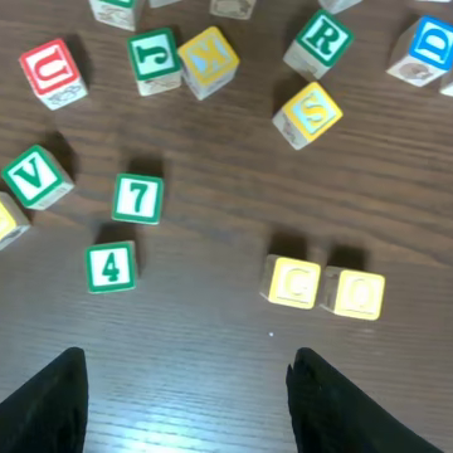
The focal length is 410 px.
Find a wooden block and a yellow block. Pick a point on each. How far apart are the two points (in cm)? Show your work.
Wooden block: pixel (310, 113), depth ≈ 26.8 cm
Yellow block: pixel (296, 277), depth ≈ 26.7 cm
Gap across the image ≈ 10.8 cm
Depth gap = 26.8 - 26.7 = 0.1 cm
Straight-line distance = √(gap across the image² + depth gap²) = √(10.8² + 0.1²) = 10.8 cm
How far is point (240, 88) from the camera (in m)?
0.297
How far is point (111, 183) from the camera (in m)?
0.292
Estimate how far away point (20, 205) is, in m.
0.290
